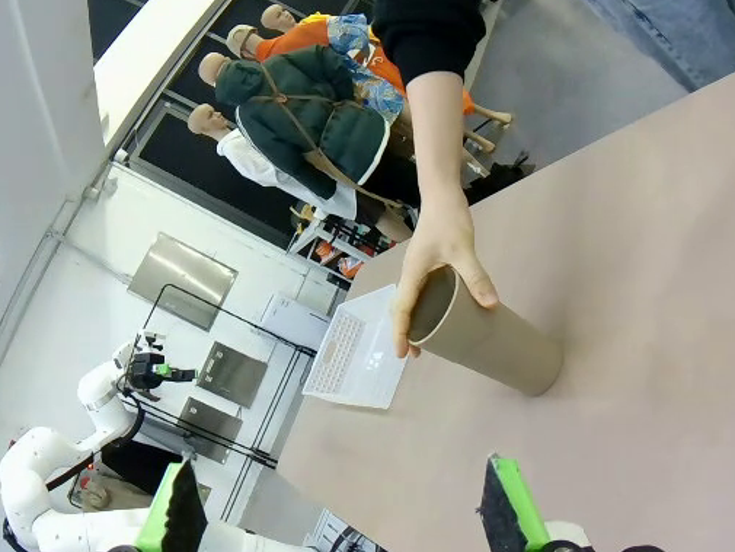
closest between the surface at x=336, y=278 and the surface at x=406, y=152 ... the surface at x=406, y=152
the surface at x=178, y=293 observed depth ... 4.14 m
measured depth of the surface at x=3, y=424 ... 3.43 m
